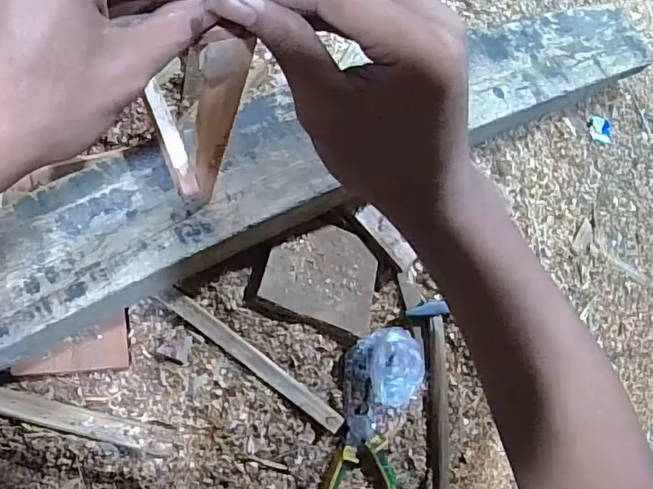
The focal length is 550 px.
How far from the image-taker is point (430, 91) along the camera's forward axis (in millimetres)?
195

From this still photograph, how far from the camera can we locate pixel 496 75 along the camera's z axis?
617 mm

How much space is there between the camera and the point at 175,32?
193mm

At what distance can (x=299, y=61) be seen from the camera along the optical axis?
0.683 feet

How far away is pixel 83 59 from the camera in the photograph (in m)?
0.16

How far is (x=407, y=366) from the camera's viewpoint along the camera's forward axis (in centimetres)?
57.3

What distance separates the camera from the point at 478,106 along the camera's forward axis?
1.937 feet

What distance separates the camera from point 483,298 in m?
0.24
